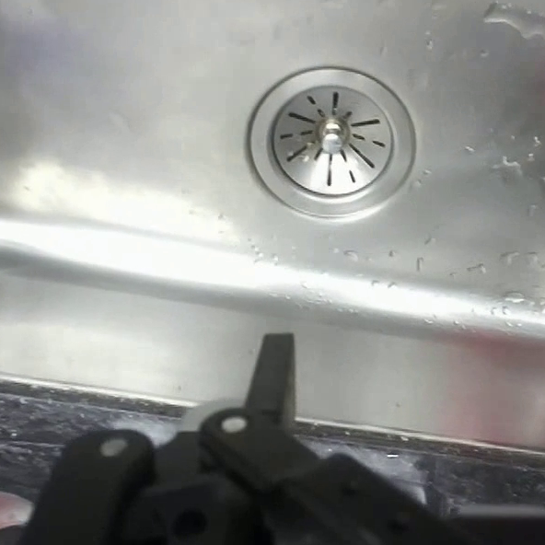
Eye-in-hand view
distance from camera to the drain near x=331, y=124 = 44.4cm
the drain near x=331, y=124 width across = 10.9cm
